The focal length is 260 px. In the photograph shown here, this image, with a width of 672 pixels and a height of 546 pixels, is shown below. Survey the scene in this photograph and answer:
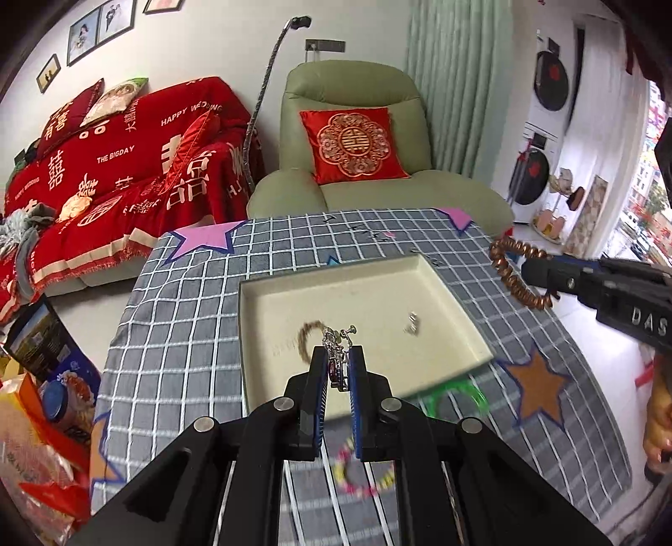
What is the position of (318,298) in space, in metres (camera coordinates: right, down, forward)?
(-0.029, 0.015, 0.368)

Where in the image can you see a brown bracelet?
(309,336)

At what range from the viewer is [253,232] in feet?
1.628

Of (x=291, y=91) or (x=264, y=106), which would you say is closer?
(x=291, y=91)

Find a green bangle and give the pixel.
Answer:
(458, 397)

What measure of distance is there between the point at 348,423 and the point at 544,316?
38.7 cm

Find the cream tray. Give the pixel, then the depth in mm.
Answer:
(445, 289), 357 mm

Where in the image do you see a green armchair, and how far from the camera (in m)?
[357, 195], 0.881 m

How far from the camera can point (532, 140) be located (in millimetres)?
1219

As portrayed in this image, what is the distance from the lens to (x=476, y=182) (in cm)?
92.0

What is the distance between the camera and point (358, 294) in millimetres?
377

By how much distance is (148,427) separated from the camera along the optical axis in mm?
207

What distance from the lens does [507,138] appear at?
89.1 cm

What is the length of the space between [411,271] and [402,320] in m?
0.108

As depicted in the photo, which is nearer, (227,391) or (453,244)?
(227,391)

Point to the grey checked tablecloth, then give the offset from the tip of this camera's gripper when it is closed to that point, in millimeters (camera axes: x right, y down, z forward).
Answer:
(189, 319), offset (-215, 12, 197)

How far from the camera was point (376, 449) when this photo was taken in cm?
6.1

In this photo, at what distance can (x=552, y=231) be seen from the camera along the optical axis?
165.7 cm

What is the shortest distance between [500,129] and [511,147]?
9.01 inches

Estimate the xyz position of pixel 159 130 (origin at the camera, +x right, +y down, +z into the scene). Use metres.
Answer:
(-0.997, -0.872, 0.982)

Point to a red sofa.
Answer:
[105, 167]
